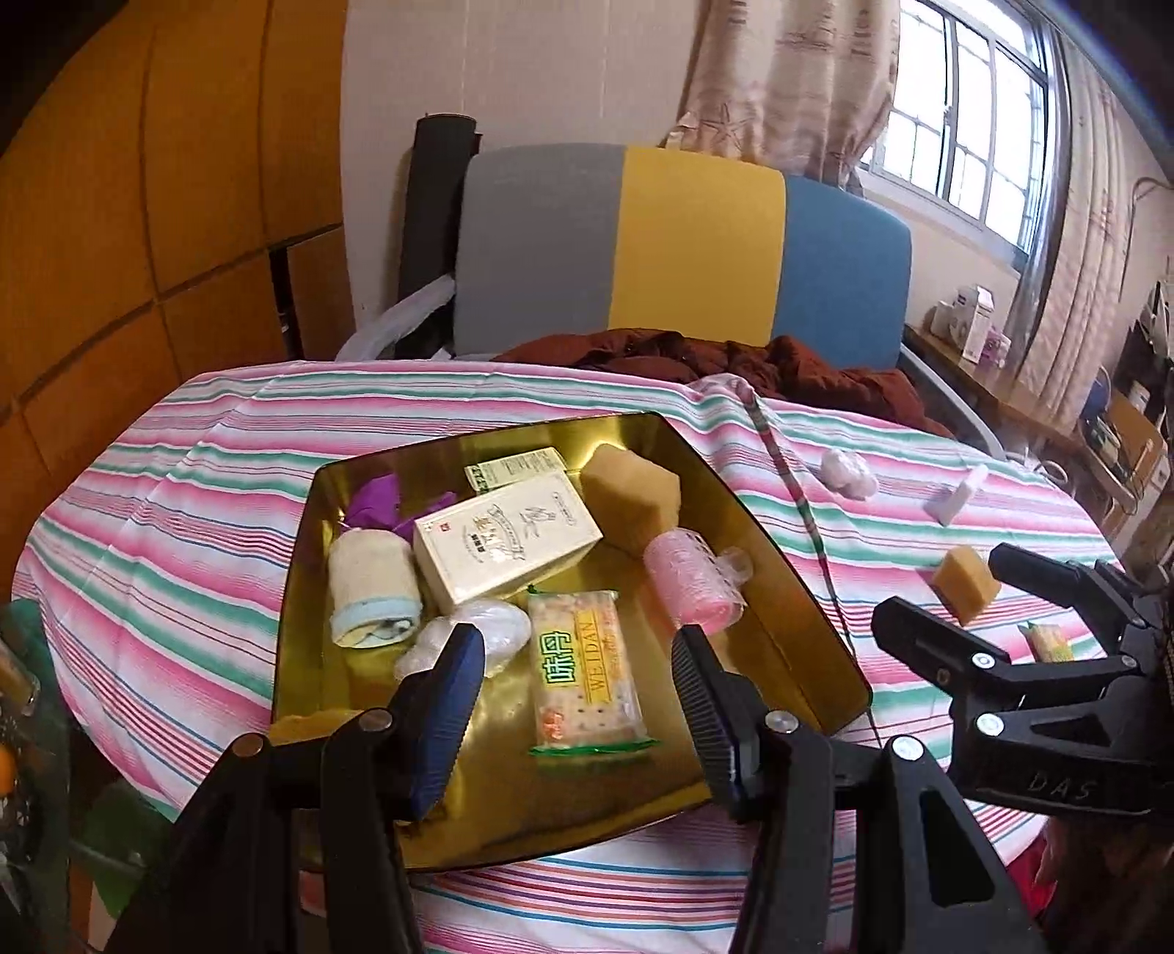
Would turning the camera right reduce the error in centring the yellow sponge at column 963, row 581?
A) no B) yes
-> B)
If this photo were mirrored by mistake, on which side of the yellow sponge at column 963, row 581 would the pink roller appear, right or left?
A) left B) right
-> B)
